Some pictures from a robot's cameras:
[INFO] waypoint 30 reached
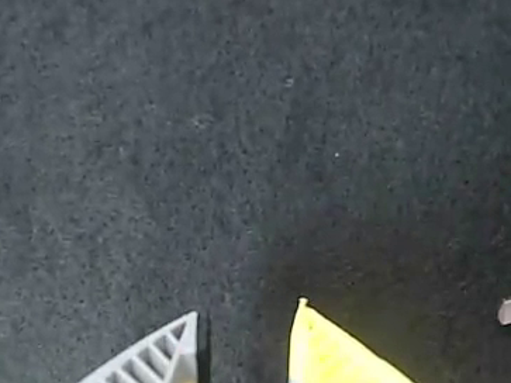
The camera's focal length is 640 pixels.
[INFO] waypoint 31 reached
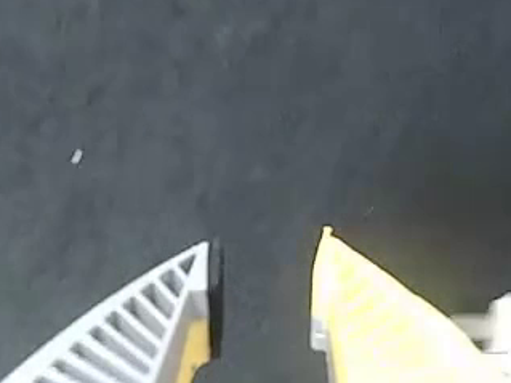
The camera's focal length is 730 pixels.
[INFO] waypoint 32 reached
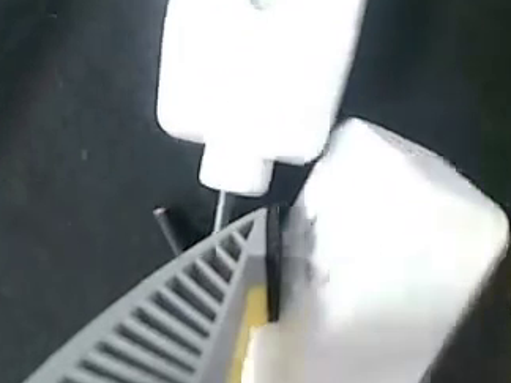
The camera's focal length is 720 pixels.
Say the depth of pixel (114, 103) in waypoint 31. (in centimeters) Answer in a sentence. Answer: From where the picture was taken, pixel (114, 103) in waypoint 31 is about 19.3 centimeters away.
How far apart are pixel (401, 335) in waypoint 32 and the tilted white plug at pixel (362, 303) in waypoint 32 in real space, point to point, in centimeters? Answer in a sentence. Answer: The Euclidean distance from pixel (401, 335) in waypoint 32 to the tilted white plug at pixel (362, 303) in waypoint 32 measures 0.7 centimeters.
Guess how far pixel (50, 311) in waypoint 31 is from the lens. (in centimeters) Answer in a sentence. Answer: The camera's distance to pixel (50, 311) in waypoint 31 comes out to 19.7 centimeters.
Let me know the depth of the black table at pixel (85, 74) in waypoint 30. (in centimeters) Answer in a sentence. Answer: Relative to the camera, the black table at pixel (85, 74) in waypoint 30 sits at a depth of 14.2 centimeters.
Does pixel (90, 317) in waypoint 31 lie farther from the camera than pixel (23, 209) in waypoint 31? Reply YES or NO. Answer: NO
